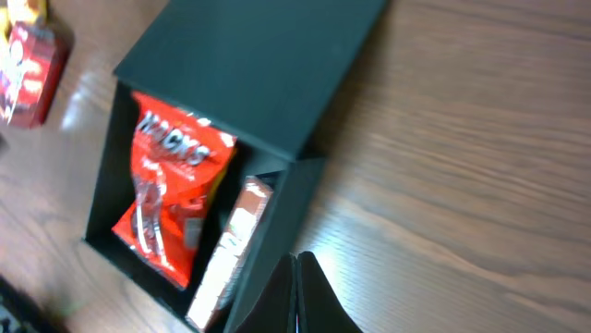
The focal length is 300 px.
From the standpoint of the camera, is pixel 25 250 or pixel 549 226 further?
pixel 25 250

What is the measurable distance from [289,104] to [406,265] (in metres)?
0.172

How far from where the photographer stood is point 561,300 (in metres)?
0.218

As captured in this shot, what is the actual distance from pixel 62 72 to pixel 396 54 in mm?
473

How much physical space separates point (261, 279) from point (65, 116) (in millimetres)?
405

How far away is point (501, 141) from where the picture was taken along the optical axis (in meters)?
0.226

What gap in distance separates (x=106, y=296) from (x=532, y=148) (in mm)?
545

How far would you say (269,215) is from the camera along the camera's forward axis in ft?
0.737

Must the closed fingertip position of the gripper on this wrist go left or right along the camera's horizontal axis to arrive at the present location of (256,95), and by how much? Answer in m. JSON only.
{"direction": "left", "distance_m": 0.028}

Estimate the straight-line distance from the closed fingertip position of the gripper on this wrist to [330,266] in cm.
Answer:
20.9

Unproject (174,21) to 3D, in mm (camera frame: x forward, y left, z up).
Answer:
(282, 112, 135)

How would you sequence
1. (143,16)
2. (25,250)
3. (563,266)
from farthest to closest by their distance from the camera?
(25,250) → (143,16) → (563,266)

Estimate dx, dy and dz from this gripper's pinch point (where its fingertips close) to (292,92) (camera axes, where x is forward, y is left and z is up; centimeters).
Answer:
(13.1, 0.0, 8.9)

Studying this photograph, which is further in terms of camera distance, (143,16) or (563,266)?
(143,16)

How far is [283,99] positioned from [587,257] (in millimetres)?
244

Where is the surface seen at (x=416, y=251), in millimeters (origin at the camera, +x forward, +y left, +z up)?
(257, -107, -74)

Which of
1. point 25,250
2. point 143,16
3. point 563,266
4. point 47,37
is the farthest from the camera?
point 25,250

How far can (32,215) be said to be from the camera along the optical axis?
50.6 centimetres

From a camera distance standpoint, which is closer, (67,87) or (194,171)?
(194,171)

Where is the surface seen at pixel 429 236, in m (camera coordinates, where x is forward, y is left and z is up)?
(0.252, -0.116, -0.060)

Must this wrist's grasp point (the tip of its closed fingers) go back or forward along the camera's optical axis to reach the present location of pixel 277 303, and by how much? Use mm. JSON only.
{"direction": "back", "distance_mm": 32}

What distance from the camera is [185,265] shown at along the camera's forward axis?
11.00 inches

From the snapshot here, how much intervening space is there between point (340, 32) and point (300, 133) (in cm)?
9.0

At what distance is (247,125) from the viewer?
0.738 ft

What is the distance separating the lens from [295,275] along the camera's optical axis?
76 mm

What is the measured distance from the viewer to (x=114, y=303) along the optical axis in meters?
0.433

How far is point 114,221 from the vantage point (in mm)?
336
